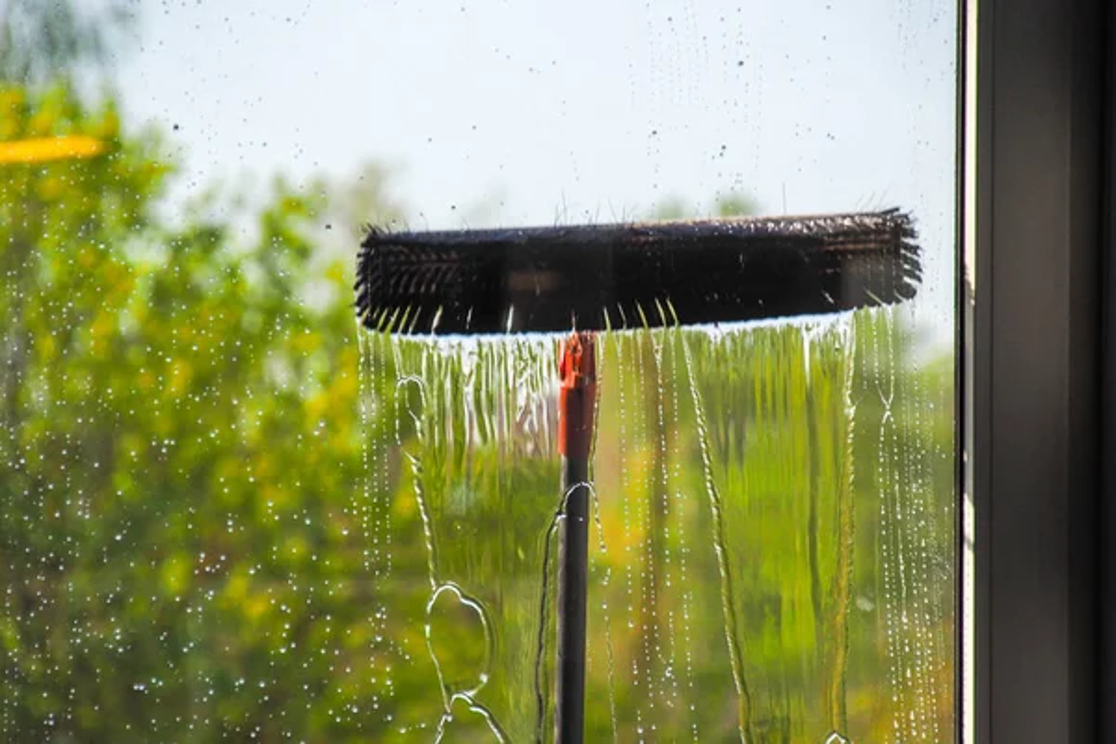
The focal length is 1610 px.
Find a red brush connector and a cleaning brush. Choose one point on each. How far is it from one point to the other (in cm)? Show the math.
Red brush connector: at (577, 395), depth ~ 114.3 cm
Cleaning brush: at (635, 272), depth ~ 114.4 cm
Offset across the image ~ 9.6 cm
Depth offset = 114.4 - 114.3 = 0.1 cm
Distance = sqrt(offset across the image**2 + depth offset**2) = sqrt(9.6**2 + 0.1**2) = 9.6 cm
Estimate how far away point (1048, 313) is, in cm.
124.8
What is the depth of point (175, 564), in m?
1.07
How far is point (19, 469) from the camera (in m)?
1.05
